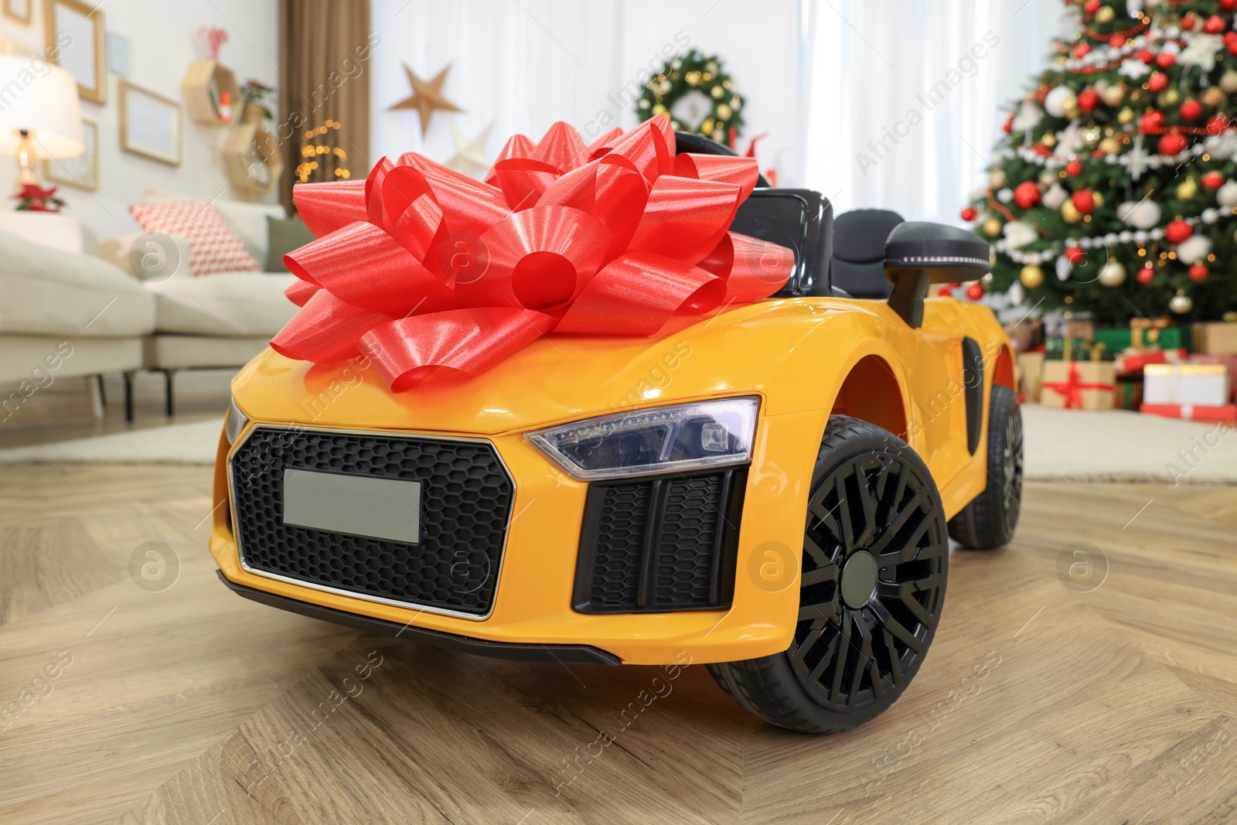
Quick one: is the christmas wreath at (694, 97) under 0.8 feet wide? (Y/N) -> N
length the red gift bow at (519, 250) please -> ~1.7 feet
Report the longest visible dimension of the patterned throw pillow at (199, 235). -> ~1.3 feet
